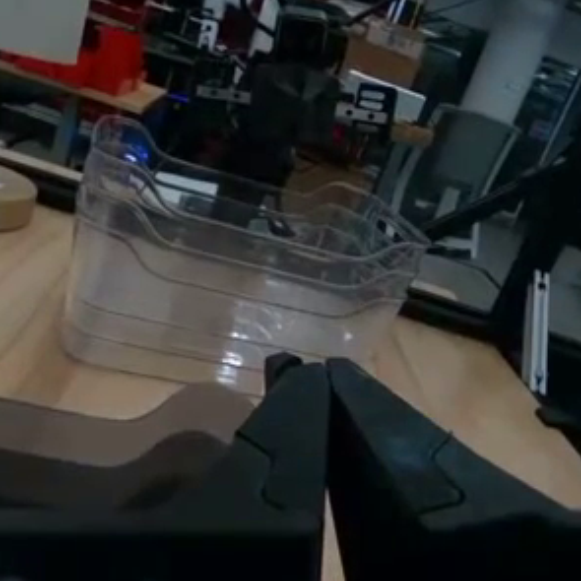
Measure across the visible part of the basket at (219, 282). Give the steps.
Physical size ≈ 23.4 cm
Edges: (76, 231), (389, 325)
Size in pixels = √((389 − 76)² + (325 − 231)²) = 327 px
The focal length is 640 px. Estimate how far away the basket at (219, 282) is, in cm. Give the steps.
Distance from the camera = focal length × physical size ÷ size in pixels = 640 × 23.4 ÷ 327 = 45.8 cm
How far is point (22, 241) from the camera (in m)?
0.61
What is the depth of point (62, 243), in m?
0.64
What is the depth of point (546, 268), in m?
0.77
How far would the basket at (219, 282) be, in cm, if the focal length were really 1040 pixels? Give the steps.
Distance from the camera = focal length × physical size ÷ size in pixels = 1040 × 23.4 ÷ 327 = 74.4 cm
